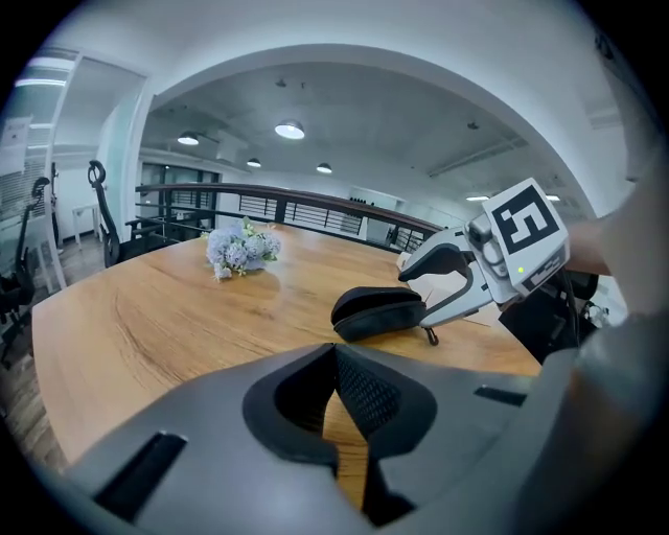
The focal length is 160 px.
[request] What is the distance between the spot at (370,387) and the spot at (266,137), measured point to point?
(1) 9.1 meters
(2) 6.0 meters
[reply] (2)
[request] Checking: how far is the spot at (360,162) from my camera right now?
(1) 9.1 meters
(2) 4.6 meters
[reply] (2)
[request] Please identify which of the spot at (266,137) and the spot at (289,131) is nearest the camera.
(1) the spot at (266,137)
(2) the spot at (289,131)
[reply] (2)
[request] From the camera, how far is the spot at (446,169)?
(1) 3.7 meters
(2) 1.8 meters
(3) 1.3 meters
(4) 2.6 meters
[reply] (1)
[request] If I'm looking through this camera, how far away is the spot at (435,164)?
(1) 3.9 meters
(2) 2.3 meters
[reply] (1)
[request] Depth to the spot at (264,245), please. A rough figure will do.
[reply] 0.3 meters
